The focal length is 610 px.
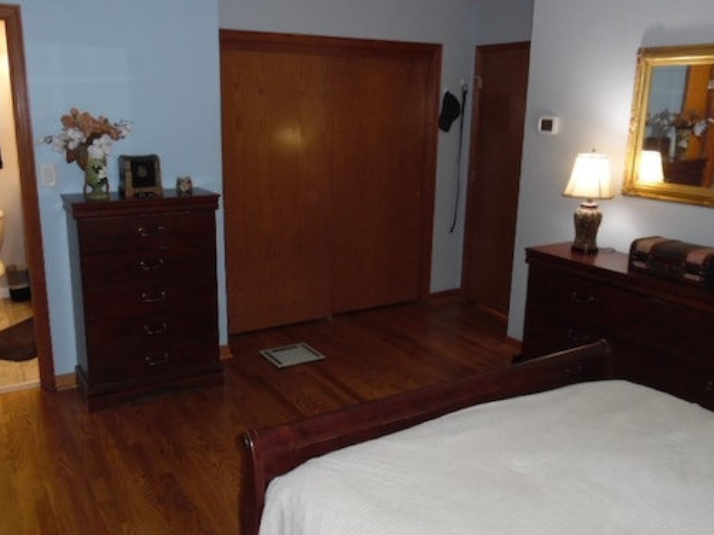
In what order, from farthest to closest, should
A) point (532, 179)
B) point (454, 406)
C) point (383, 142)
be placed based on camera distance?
point (383, 142) → point (532, 179) → point (454, 406)

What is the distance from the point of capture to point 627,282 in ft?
9.43

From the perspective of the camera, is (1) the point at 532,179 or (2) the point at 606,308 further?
(1) the point at 532,179

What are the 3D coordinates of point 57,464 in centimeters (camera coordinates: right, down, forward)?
(-134, 88, 268)

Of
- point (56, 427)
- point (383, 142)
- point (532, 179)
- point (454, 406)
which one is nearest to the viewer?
point (454, 406)

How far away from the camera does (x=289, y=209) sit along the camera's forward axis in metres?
4.31

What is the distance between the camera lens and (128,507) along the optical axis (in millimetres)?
2421

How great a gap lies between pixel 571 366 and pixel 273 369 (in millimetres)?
2081

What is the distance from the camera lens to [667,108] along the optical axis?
3.11 m

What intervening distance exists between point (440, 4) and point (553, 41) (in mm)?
1234

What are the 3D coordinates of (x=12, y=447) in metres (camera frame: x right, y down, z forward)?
(-1.62, 0.85, 2.79)

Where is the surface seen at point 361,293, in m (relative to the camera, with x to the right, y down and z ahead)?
(0.04, 0.21, 4.83)

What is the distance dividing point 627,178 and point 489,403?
2005mm

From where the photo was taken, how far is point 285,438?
5.08 feet

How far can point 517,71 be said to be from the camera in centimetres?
441

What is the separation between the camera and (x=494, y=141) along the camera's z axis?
185 inches

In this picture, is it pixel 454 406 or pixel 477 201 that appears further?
pixel 477 201

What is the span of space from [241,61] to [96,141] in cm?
127

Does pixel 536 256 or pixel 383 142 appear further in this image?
pixel 383 142

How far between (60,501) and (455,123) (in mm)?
3764

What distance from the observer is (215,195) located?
10.5 feet

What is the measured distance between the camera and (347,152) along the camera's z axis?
4.48 m

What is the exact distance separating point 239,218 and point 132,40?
1334 mm
